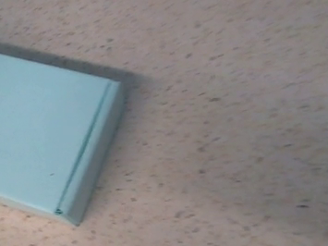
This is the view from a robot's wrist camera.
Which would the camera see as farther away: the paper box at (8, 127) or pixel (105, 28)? pixel (105, 28)
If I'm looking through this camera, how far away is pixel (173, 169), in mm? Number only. 274
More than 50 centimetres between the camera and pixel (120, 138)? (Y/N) N
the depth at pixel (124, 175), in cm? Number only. 27.3
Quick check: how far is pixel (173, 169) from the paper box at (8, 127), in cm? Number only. 12.3
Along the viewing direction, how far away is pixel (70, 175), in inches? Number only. 9.1
